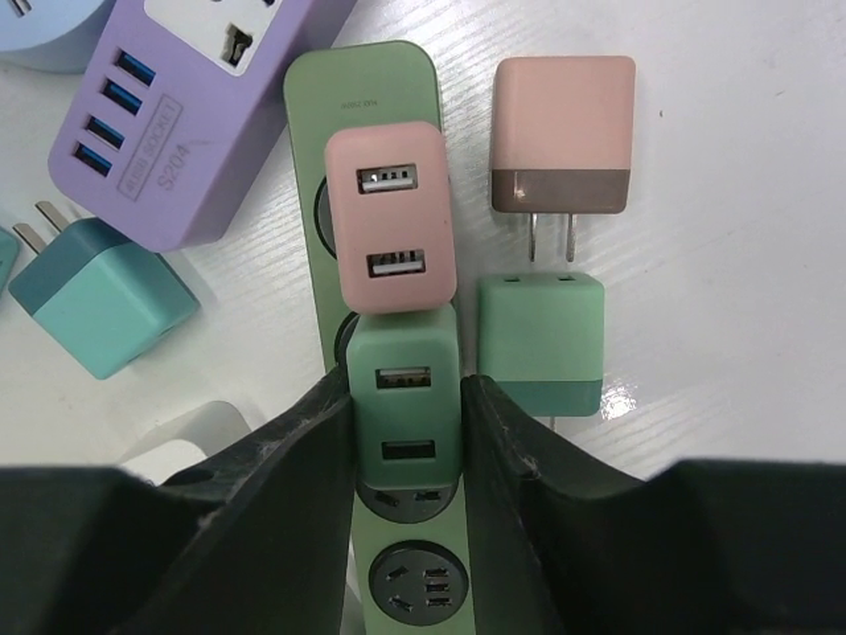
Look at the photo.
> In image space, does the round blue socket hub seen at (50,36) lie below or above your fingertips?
above
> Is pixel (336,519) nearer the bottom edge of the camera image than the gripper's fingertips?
yes
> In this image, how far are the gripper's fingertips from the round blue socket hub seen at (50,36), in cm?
14.7 cm
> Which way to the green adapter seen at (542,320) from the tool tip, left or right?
right
